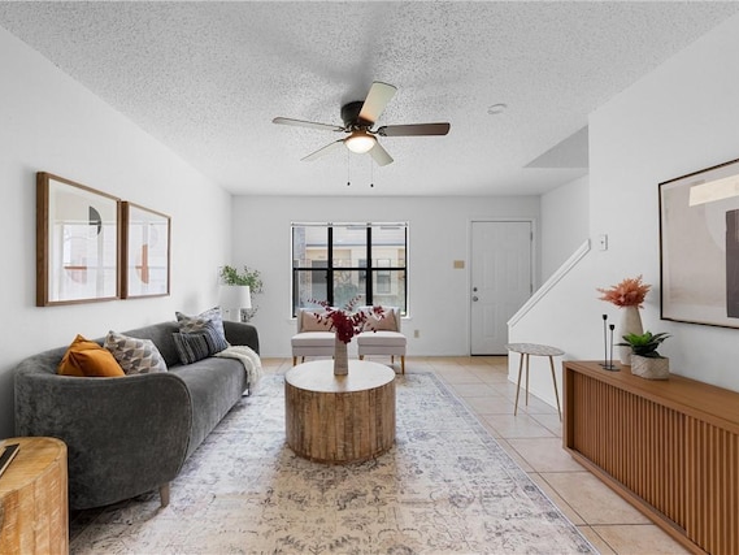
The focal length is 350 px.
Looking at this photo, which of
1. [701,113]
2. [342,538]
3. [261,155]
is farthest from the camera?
[261,155]

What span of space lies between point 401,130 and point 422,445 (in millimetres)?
2226

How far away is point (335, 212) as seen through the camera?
5.51 meters

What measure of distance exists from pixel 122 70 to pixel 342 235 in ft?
12.3

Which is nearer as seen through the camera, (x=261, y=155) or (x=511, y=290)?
(x=261, y=155)

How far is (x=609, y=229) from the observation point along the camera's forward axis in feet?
8.85

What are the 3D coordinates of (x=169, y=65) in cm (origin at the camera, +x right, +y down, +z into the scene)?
(-119, -126, 204)

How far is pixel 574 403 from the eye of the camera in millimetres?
2449

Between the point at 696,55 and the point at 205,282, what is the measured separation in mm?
4685

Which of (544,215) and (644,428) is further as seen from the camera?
(544,215)

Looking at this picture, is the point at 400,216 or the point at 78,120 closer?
the point at 78,120

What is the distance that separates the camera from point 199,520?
1.75 metres

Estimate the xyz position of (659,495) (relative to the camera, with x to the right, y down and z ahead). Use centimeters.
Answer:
(142, 108, 182)

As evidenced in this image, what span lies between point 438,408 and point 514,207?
12.2 ft

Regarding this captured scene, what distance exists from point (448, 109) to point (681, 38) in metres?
1.29

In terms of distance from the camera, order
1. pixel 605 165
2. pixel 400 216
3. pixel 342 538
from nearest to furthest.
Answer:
pixel 342 538
pixel 605 165
pixel 400 216

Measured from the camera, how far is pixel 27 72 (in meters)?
1.84

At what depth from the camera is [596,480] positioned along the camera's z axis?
7.23 ft

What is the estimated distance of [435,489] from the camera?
2.06 metres

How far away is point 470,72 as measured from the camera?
2.21 m

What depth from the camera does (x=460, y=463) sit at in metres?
2.35

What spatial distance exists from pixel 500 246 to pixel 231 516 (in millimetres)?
5101

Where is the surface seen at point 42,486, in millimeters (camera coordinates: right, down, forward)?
(-1189, 759, 1221)
